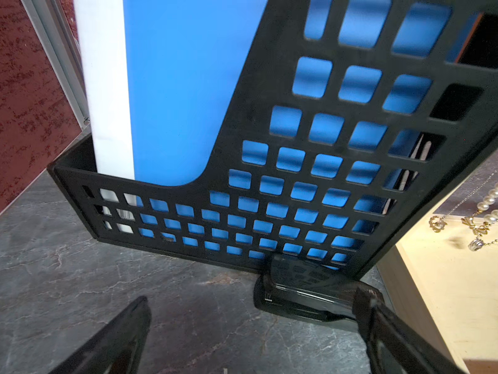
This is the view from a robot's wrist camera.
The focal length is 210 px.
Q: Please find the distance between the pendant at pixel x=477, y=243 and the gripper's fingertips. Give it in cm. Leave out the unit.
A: 30.9
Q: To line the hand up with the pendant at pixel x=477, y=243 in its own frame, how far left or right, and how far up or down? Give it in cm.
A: 26.8 right, 8.3 down
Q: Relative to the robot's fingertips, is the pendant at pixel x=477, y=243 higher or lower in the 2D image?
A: higher
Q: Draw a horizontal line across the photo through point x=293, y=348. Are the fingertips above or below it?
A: above
